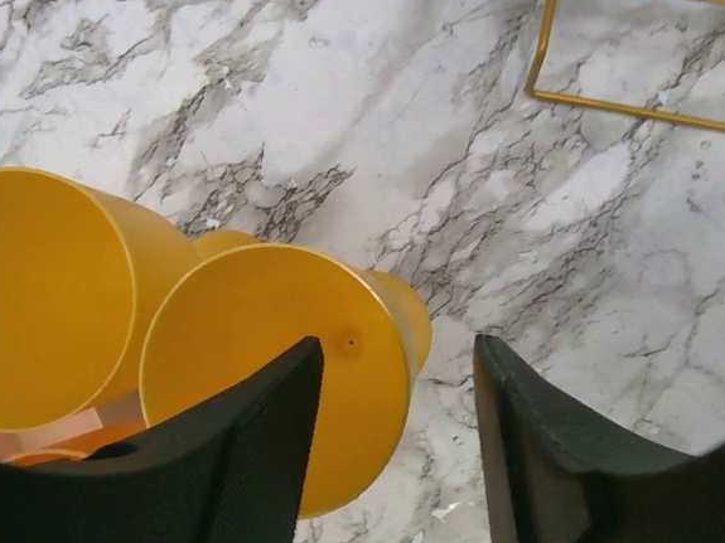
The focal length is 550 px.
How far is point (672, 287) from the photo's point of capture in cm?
29.6

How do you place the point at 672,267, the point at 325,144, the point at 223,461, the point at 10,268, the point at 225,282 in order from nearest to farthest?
the point at 223,461, the point at 225,282, the point at 10,268, the point at 672,267, the point at 325,144

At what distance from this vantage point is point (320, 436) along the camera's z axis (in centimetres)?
17.5

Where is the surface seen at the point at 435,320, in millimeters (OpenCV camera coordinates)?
(44, 29, 321)

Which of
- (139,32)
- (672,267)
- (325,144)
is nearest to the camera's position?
(672,267)

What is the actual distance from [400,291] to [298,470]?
0.665ft

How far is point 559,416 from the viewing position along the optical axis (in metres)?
0.09

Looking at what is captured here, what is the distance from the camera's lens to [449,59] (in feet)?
1.06

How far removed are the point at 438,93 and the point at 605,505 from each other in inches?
12.11

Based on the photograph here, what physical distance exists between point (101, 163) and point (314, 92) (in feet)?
0.47

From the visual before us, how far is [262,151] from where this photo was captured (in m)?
0.34

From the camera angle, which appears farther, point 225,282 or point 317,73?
point 317,73

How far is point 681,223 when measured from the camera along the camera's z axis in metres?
0.30

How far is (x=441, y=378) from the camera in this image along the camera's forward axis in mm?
319

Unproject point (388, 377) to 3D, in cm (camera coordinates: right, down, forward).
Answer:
(0.8, 3.2, 16.6)

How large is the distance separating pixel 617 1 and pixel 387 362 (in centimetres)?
27.4

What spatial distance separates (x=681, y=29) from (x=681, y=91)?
3.7 centimetres

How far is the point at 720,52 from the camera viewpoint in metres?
0.29

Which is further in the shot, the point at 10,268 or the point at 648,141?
the point at 648,141

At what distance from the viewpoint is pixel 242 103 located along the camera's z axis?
0.35 m

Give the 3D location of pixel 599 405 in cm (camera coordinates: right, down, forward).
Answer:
(13.7, 7.8, 30.2)

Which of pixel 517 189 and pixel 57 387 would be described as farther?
pixel 517 189

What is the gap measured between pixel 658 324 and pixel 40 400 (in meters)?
0.30
